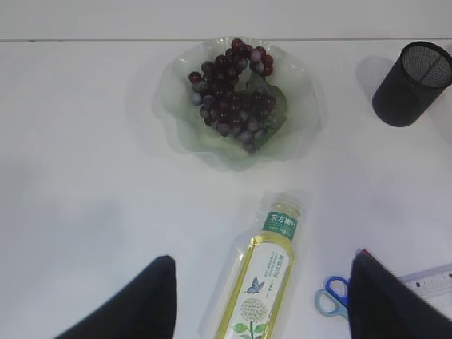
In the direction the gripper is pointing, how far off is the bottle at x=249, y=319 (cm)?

It's 24.5 cm.

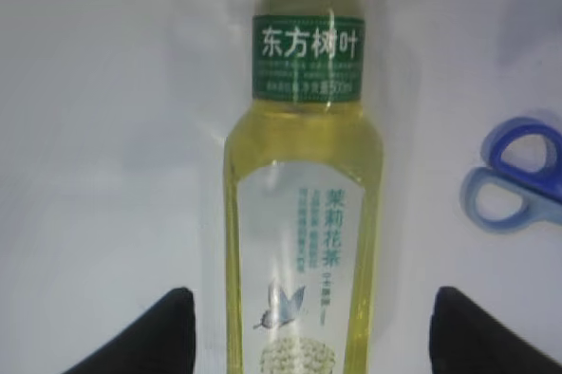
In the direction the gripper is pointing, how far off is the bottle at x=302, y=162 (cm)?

It's 4.8 cm.

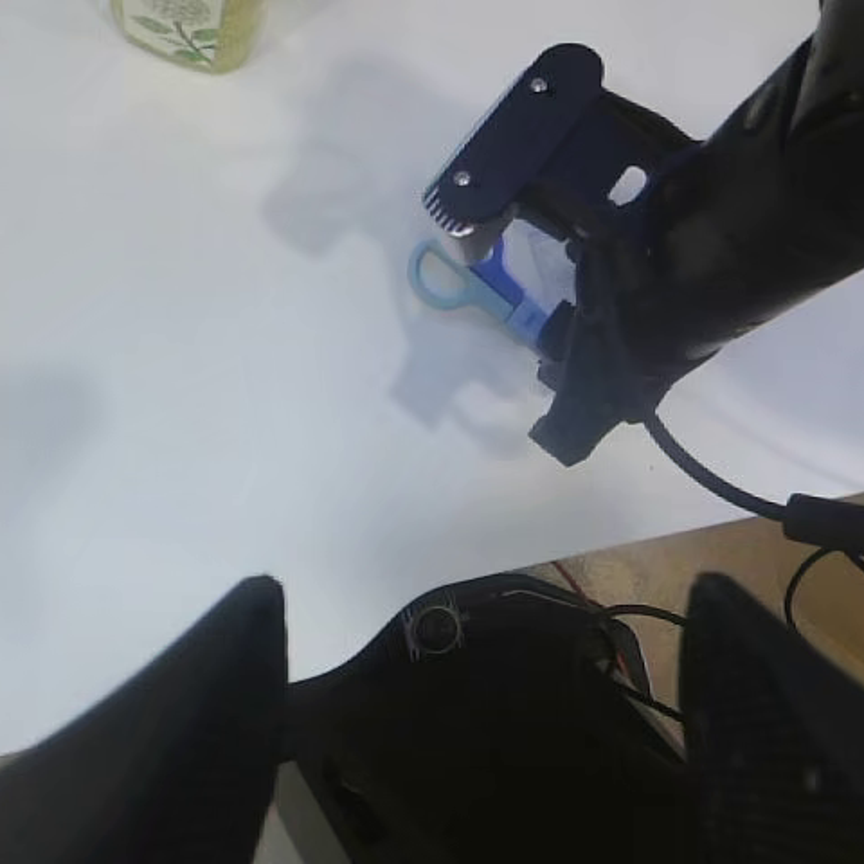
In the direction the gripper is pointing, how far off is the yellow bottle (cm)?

It's 29.3 cm.

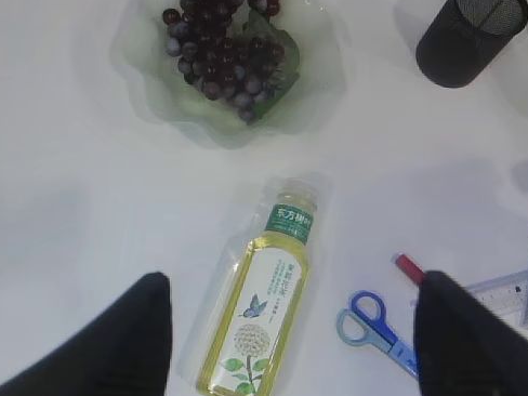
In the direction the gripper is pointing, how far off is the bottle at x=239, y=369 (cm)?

It's 23.3 cm.

